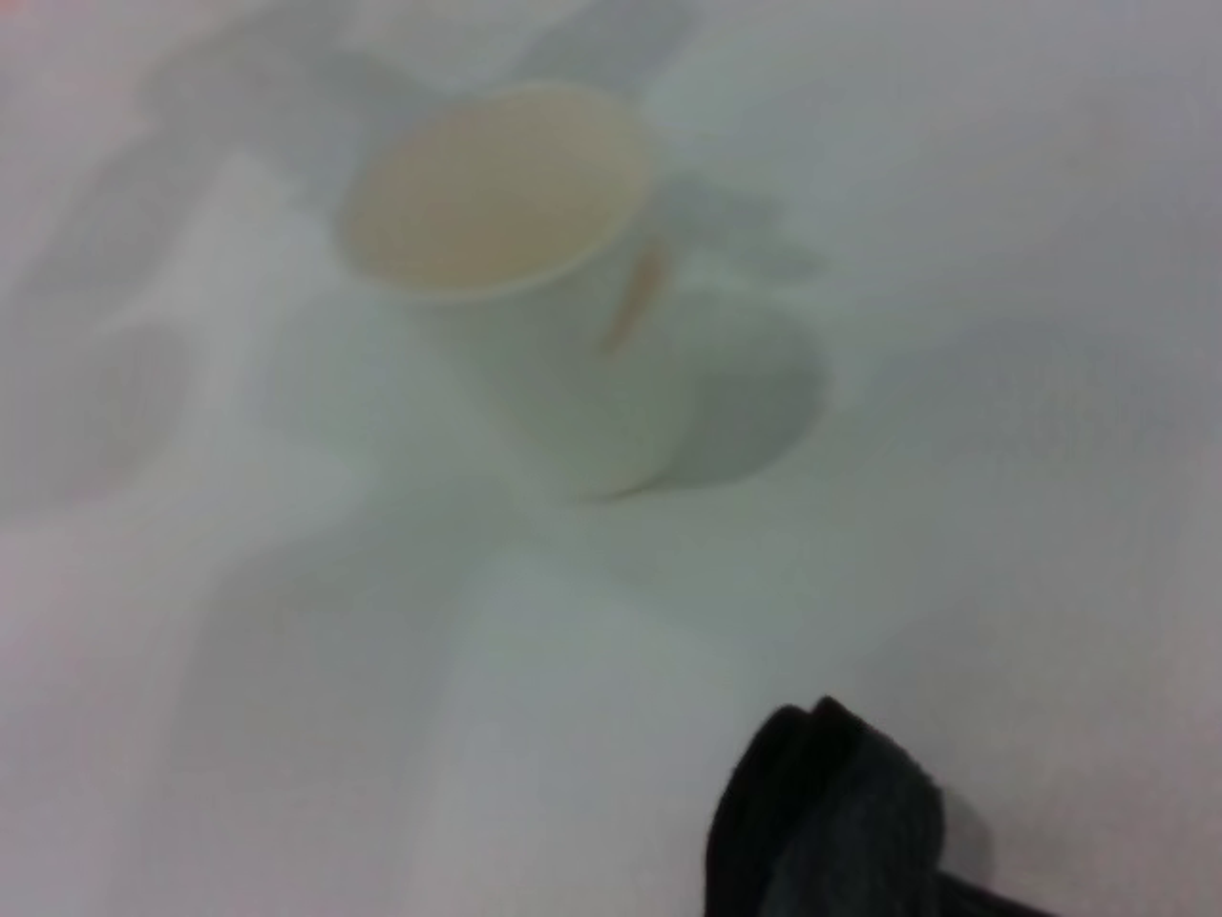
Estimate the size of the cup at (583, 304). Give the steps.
True size ≈ 9.5 cm
Endpoints: (438, 116), (683, 434)
Size in the image = √((683 − 438)² + (434 − 116)²) = 401 px
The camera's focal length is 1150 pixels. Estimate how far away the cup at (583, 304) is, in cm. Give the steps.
Distance = focal length × true size / size in the image = 1150 × 9.5 / 401 = 27.2 cm
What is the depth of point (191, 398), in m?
0.354
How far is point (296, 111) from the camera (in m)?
0.443
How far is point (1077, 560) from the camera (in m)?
0.244
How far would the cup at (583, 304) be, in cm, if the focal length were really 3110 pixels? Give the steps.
Distance = focal length × true size / size in the image = 3110 × 9.5 / 401 = 73.7 cm
